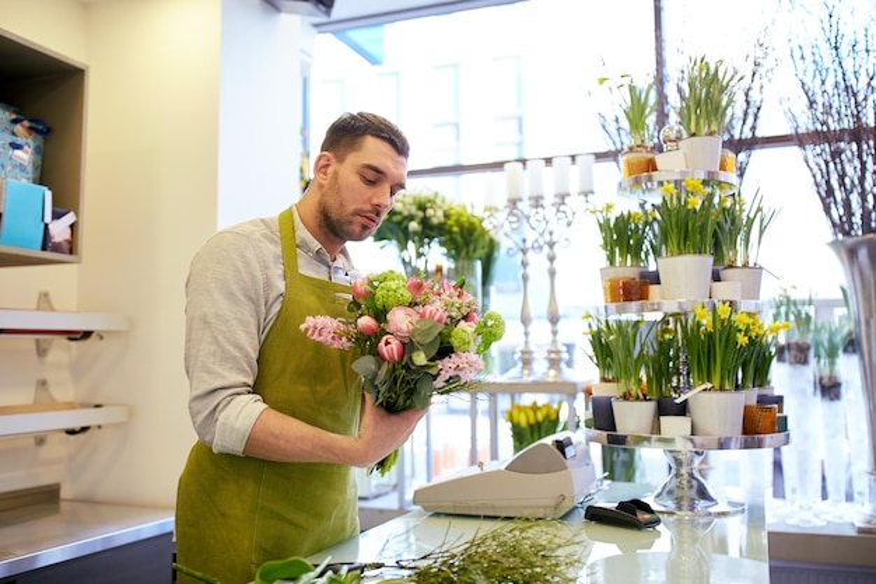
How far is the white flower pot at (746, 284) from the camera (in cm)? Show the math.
Edges: (720, 275), (762, 275)
Physical size ≈ 11.4 cm
Size in the image = 762 − 720 = 42 px
Focal length ≈ 800 px
Depth = focal length × physical size ÷ size in the image = 800 × 11.4 ÷ 42 = 217.1 cm
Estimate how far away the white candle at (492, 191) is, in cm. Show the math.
Edges: (492, 173), (493, 207)
Physical size ≈ 16.5 cm
Size in the image = √((493 − 492)² + (207 − 173)²) = 34 px
Depth = focal length × physical size ÷ size in the image = 800 × 16.5 ÷ 34 = 388.2 cm
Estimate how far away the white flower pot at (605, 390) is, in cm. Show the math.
Edges: (591, 389), (618, 390)
Physical size ≈ 7.4 cm
Size in the image = √((618 − 591)² + (390 − 389)²) = 27 px
Depth = focal length × physical size ÷ size in the image = 800 × 7.4 ÷ 27 = 219.3 cm
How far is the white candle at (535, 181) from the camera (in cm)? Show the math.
Edges: (535, 159), (535, 199)
Physical size ≈ 18.5 cm
Size in the image = 199 − 159 = 40 px
Depth = focal length × physical size ÷ size in the image = 800 × 18.5 ÷ 40 = 370.0 cm
